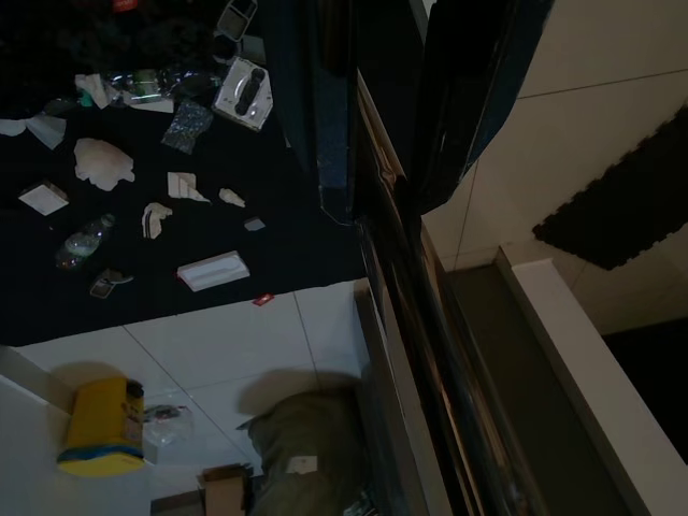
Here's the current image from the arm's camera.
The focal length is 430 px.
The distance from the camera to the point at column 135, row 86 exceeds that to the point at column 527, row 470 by 59 cm.
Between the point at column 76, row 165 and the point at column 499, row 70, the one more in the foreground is the point at column 499, row 70.
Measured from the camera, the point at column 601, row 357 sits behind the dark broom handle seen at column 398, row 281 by 92 cm.
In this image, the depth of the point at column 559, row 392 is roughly 102 cm.
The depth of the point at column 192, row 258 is 102 cm.
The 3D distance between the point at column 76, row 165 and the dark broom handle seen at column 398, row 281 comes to 83 cm.
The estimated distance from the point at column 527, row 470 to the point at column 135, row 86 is 76 cm.
